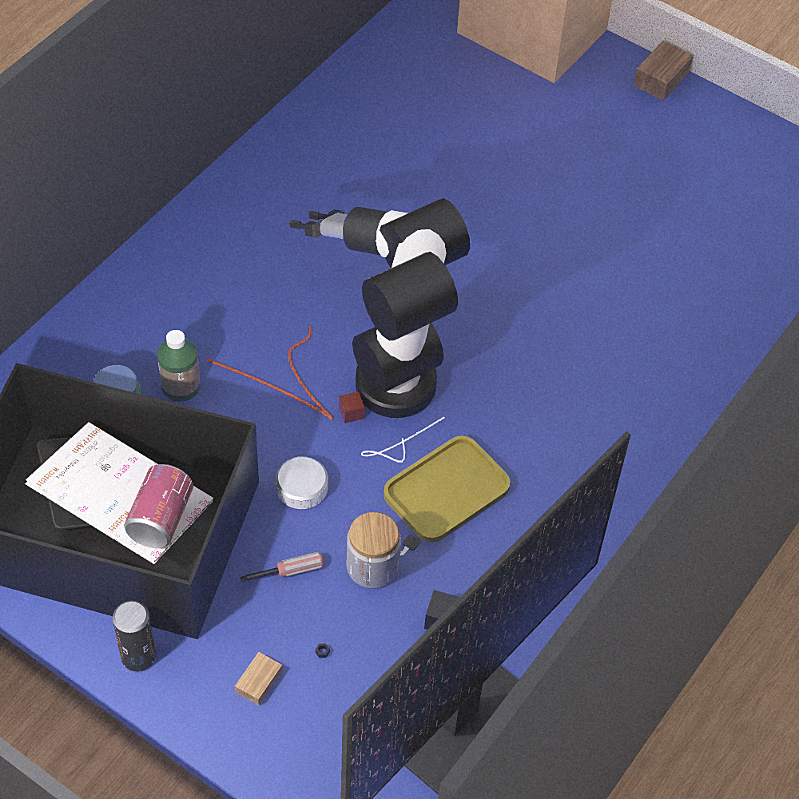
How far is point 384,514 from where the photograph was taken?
2664 millimetres

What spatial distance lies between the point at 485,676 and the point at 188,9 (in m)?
1.233

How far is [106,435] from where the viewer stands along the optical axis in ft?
8.970

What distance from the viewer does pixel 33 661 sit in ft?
11.215

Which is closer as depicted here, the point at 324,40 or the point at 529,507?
the point at 529,507

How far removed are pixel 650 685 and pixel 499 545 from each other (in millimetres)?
419

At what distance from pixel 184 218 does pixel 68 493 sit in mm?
706

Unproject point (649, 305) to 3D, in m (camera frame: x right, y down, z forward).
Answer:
(0.447, -0.167, 3.062)

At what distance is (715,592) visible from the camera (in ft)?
10.015

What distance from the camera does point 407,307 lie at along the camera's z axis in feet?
8.694

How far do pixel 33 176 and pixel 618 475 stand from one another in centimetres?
107.2

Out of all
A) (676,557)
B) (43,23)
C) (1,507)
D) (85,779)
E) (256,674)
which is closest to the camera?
(676,557)

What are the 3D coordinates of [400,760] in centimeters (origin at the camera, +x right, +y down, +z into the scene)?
(0.2, 49.4, 235.2)

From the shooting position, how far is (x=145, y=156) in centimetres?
300.9

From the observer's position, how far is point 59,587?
8.639ft

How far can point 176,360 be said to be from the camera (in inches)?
111.11

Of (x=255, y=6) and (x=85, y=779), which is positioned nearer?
(x=255, y=6)
